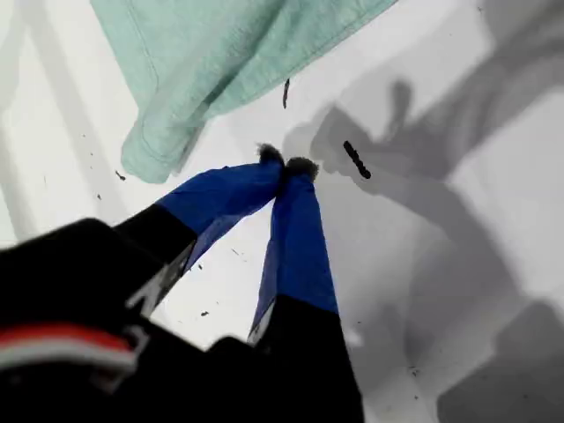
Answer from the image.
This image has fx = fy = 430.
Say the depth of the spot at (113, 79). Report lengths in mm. It's roughly 258 mm from the lens.
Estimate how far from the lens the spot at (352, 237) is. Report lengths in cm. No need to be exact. The depth is 18 cm.
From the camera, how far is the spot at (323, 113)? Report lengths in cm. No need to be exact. It's roughly 18 cm from the lens.
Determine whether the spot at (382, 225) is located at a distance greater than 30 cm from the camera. No
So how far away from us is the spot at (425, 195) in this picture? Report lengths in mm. Looks like 161 mm.
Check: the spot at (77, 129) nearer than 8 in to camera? No
